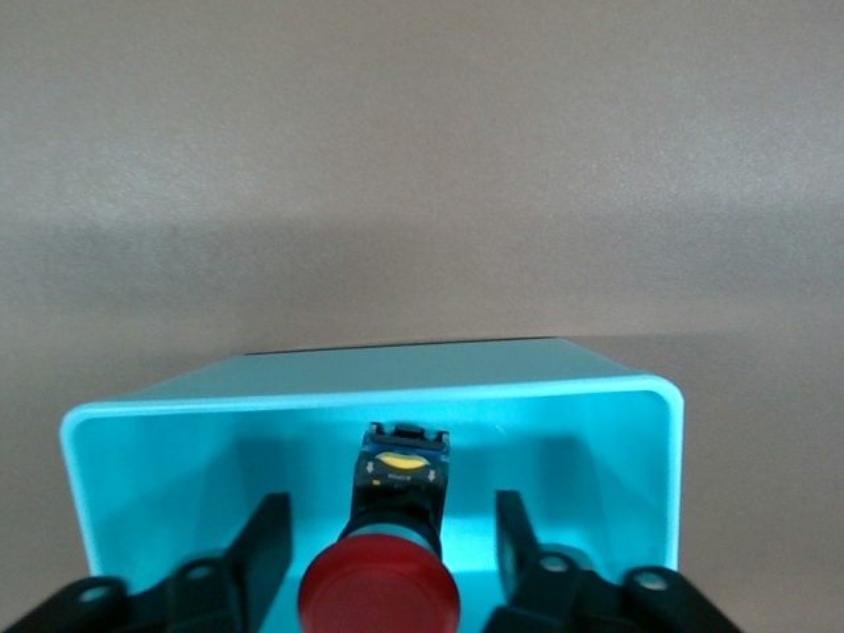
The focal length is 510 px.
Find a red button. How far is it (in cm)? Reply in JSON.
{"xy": [373, 583], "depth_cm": 11.1}
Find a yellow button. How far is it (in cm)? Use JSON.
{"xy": [405, 462], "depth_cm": 14.9}
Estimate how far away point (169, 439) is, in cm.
15.2
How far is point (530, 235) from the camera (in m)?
0.174
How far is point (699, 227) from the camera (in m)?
0.172
